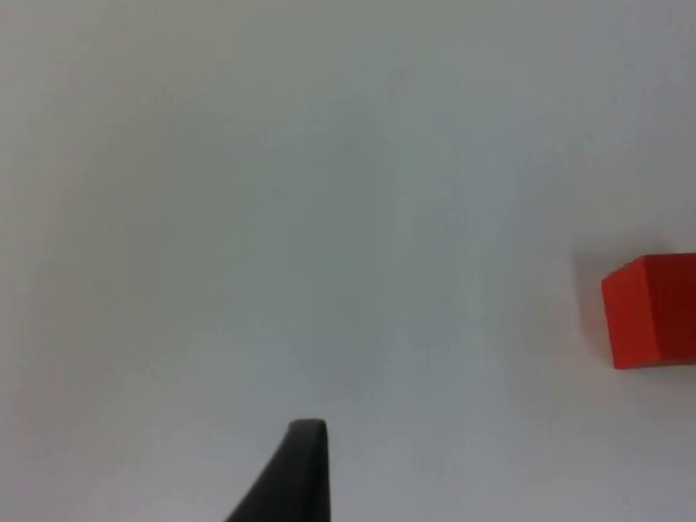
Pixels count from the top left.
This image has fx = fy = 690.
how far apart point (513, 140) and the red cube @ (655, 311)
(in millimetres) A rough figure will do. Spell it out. One hundred twenty-eight millimetres
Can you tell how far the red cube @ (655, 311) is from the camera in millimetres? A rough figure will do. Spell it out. Three hundred nineteen millimetres
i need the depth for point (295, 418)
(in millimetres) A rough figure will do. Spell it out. Three hundred forty-eight millimetres
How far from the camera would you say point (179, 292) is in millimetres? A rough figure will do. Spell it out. Three hundred sixty-three millimetres
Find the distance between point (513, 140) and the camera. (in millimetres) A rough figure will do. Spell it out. Three hundred ninety-five millimetres
